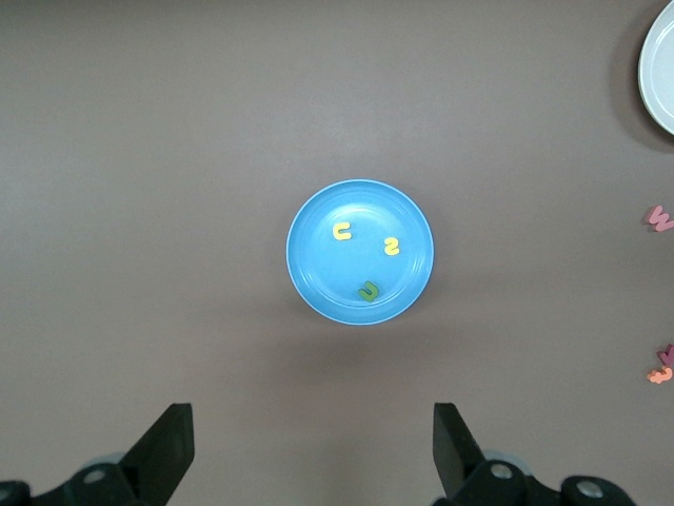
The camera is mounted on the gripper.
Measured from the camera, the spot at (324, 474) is 24in away.
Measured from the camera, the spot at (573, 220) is 22in away.
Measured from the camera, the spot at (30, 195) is 23in away.
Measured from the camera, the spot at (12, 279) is 24in away.
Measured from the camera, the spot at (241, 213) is 23in away.
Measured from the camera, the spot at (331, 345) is 23in away.
